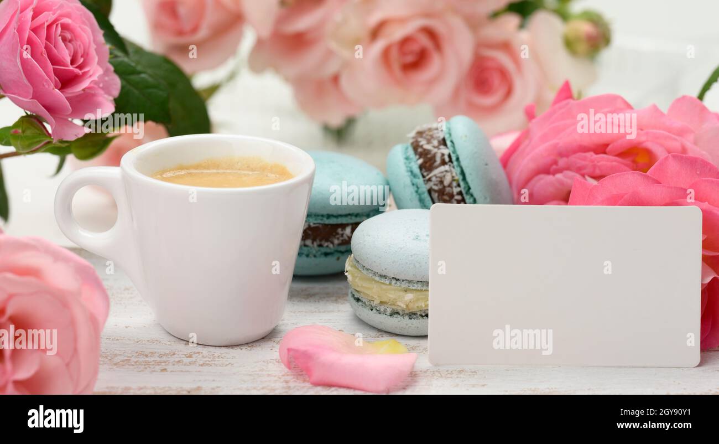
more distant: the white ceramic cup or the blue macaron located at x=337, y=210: the blue macaron
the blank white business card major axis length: 8.6 cm
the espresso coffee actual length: 4.7 cm
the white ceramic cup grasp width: 7.9 cm
